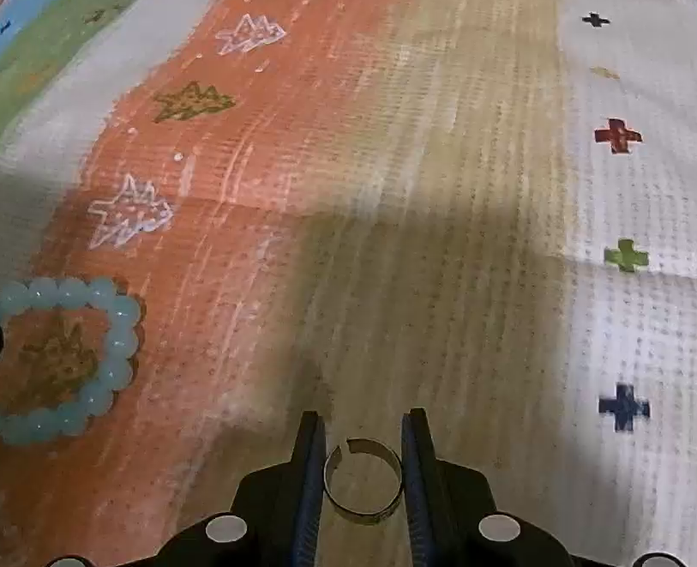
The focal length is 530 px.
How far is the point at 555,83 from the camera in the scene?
22.0 centimetres

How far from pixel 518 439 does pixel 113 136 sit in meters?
0.219

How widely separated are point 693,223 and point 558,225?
0.186 feet

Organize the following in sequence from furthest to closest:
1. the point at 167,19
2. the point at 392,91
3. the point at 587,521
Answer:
the point at 167,19, the point at 392,91, the point at 587,521

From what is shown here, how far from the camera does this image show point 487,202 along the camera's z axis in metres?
0.186

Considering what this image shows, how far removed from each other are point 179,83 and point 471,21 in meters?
0.157

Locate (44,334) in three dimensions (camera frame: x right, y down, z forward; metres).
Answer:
(-0.117, 0.018, 0.177)

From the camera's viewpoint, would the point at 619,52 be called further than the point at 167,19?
No

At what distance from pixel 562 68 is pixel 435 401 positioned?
7.00 inches

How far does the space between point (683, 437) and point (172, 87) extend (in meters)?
0.268

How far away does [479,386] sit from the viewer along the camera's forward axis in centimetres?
15.0

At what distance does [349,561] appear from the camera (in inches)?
5.00

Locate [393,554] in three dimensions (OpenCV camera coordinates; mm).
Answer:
(12, 72, 127)

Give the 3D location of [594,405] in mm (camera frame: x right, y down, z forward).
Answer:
(72, 35, 140)

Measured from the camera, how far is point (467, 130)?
20.7cm

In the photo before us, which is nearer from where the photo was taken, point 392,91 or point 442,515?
point 442,515

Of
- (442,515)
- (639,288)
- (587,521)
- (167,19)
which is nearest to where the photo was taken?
(442,515)

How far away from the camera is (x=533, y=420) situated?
14.1 cm

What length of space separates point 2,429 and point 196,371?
0.269 ft

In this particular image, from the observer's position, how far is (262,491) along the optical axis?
0.090m

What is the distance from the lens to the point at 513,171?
192 millimetres

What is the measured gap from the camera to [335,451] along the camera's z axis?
0.468 feet

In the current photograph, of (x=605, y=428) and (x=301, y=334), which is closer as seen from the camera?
(x=605, y=428)
